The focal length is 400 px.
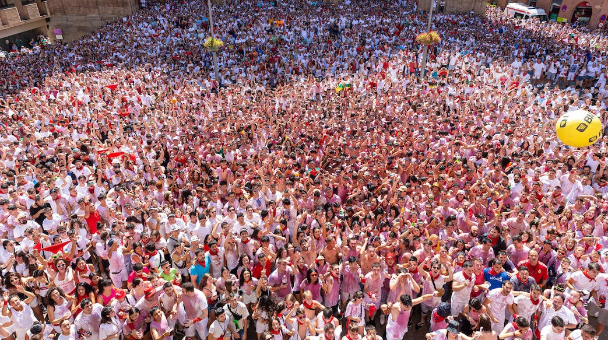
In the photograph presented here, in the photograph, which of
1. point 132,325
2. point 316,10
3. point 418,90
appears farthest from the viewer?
point 316,10

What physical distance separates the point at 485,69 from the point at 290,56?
404 inches

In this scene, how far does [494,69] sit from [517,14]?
64.6ft

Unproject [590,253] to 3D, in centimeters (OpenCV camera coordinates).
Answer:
(461, 135, 638)

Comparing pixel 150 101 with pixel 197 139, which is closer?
pixel 197 139

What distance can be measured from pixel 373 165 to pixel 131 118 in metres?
8.86

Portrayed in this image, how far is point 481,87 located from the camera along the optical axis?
17142 mm

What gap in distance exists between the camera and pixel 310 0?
113 feet

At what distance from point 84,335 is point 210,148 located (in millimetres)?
6239

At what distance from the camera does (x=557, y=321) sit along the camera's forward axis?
17.2 feet

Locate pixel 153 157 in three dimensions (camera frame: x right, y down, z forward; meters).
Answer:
(-4.19, -0.34, 11.09)

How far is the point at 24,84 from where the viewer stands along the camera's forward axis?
17.8 meters

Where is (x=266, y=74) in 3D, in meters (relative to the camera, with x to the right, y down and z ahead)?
(-1.95, -4.85, 20.51)

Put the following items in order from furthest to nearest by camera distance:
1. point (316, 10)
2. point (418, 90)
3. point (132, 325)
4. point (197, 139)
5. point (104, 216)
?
point (316, 10)
point (418, 90)
point (197, 139)
point (104, 216)
point (132, 325)

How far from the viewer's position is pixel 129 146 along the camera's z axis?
35.7ft

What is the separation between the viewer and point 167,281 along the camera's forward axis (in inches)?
247

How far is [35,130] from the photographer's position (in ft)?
40.9

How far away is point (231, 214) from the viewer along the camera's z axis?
7.80 metres

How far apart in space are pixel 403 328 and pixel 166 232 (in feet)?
15.2

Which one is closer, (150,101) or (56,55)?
(150,101)

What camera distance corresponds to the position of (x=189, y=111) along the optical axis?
14.1 m

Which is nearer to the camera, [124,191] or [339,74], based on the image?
[124,191]

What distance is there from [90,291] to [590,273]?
7635 millimetres
